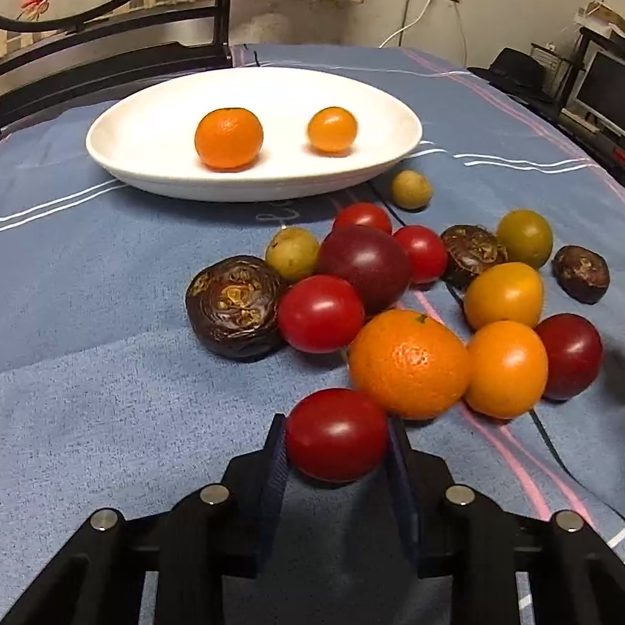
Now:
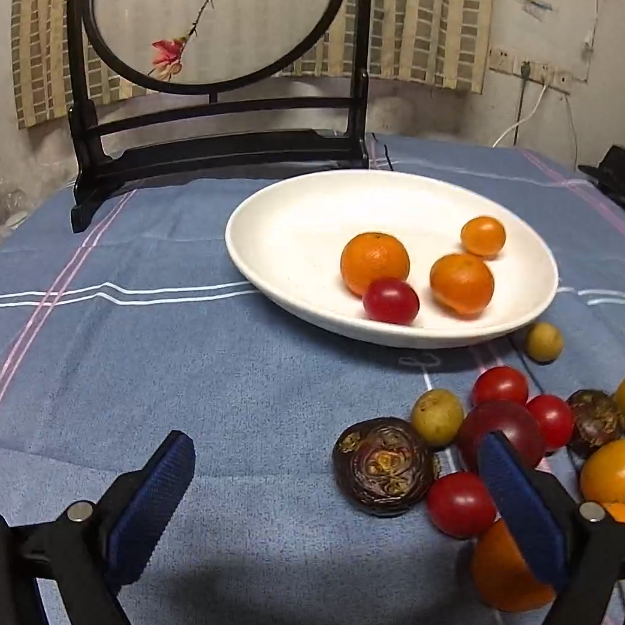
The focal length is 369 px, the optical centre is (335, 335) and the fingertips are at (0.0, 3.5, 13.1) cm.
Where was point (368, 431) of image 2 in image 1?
[215, 270]
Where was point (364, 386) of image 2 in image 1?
[220, 243]
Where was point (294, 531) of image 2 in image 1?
[157, 387]
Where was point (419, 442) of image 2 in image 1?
[269, 273]
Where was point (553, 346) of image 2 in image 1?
[422, 192]
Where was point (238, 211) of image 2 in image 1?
[100, 120]
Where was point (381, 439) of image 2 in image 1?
[229, 274]
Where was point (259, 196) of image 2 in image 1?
[121, 104]
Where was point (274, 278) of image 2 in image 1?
[130, 163]
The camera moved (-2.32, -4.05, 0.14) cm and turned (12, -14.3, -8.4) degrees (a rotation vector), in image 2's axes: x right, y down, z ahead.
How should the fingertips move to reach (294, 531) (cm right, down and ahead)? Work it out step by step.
In image 1: (157, 387)
Lens distortion: too large to triangulate
Estimated depth ≈ 13.8 cm
Right of the camera ≈ -1.7 cm
Down from the camera ≈ 8.2 cm
Offset = (right, down, depth) − fingertips = (-1.7, 8.2, 13.8) − (0.0, 3.5, 13.1) = (-1.7, 4.7, 0.7) cm
Between the fingers? no
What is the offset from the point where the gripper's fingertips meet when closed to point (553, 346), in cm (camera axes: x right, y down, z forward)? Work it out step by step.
In image 1: (422, 192)
Lens distortion: too large to triangulate
Estimated depth ≈ 20.7 cm
Right of the camera ≈ 14.0 cm
Down from the camera ≈ 0.7 cm
Offset = (right, down, depth) − fingertips = (14.0, 0.7, 20.7) − (0.0, 3.5, 13.1) = (14.0, -2.8, 7.6) cm
Between the fingers? no
